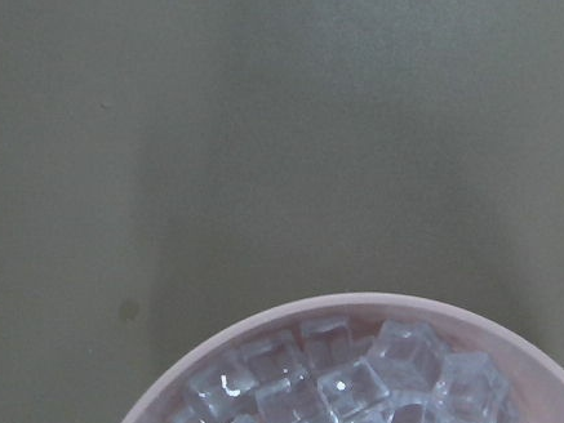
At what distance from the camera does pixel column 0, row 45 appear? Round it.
Approximately 30 centimetres.

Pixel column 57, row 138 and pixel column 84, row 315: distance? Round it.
Looks like 9 centimetres.

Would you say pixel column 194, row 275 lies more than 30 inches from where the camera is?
No

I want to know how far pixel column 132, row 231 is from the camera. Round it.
Somewhere near 30 centimetres.

